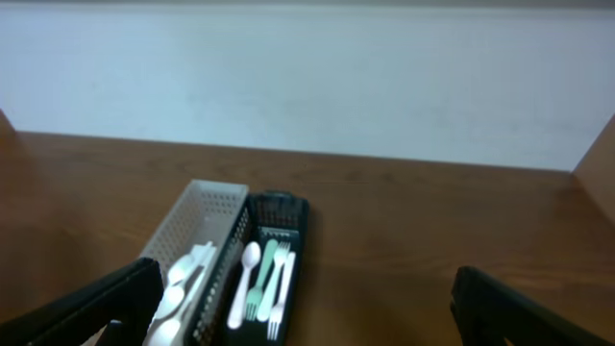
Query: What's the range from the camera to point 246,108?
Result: 79.3 cm.
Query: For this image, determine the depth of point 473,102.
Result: 69.6 cm.
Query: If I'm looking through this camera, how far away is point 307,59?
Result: 68.8 cm.
